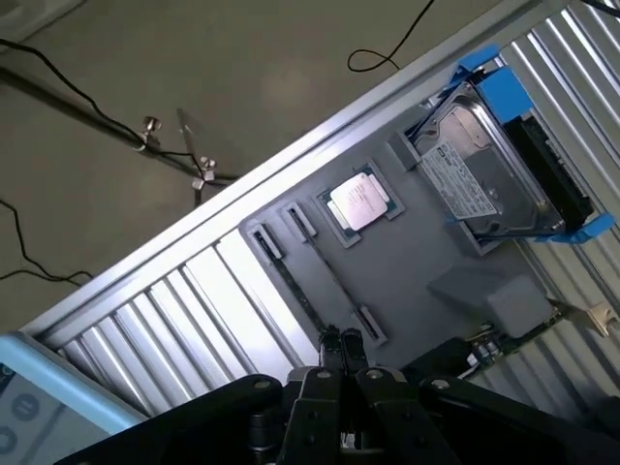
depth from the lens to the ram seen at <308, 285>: 0.35 metres
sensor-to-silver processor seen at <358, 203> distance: 0.34 metres
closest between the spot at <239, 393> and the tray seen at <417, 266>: the spot at <239, 393>
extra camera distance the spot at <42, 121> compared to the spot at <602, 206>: 0.91 metres
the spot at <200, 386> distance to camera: 0.36 metres
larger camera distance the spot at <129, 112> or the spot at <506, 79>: the spot at <129, 112>
